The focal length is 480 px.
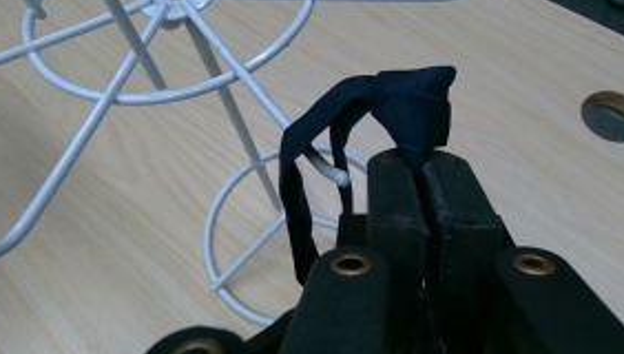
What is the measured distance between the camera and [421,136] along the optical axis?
0.10m

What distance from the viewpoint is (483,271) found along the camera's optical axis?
0.249 feet

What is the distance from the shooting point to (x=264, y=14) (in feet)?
1.48

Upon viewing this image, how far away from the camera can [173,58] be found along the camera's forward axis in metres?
0.44

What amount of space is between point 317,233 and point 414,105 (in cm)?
24.1

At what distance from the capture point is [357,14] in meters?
0.43

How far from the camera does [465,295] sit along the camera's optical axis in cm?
7.7

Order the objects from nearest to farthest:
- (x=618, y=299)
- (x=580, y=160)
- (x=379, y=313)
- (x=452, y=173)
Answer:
(x=379, y=313), (x=452, y=173), (x=618, y=299), (x=580, y=160)

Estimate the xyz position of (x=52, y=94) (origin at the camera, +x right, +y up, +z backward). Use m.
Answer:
(-0.223, 0.072, -0.443)

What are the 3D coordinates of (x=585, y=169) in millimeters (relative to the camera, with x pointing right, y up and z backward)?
(198, 5, -328)

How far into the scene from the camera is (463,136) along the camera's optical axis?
357 millimetres

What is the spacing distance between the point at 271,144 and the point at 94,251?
145mm

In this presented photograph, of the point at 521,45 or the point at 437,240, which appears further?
the point at 521,45

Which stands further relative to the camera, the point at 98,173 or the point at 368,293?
the point at 98,173

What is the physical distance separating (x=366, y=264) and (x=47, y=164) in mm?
397

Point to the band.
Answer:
(406, 105)

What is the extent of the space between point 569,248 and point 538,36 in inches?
7.55

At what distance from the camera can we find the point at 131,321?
0.33 meters
